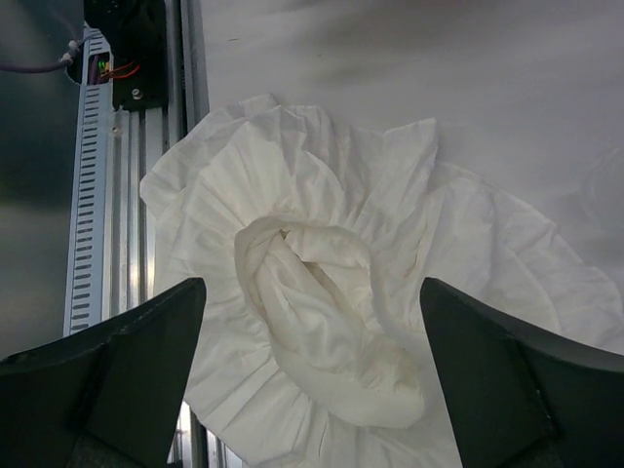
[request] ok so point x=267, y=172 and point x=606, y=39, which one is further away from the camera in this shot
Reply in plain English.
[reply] I think point x=606, y=39.
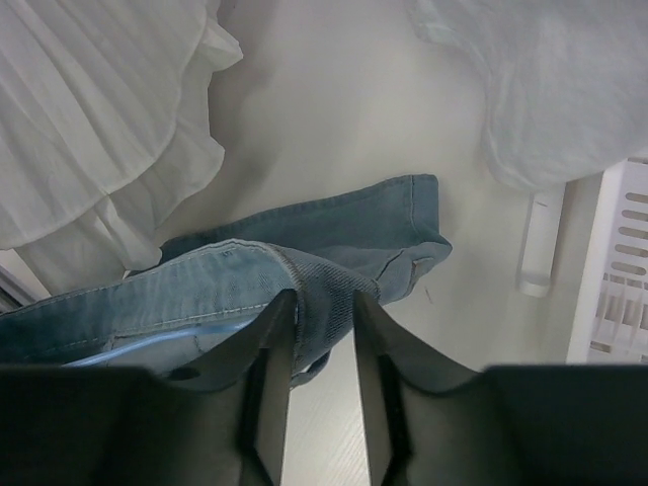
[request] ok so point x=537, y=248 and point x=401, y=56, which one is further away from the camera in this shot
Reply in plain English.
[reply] I think point x=401, y=56.
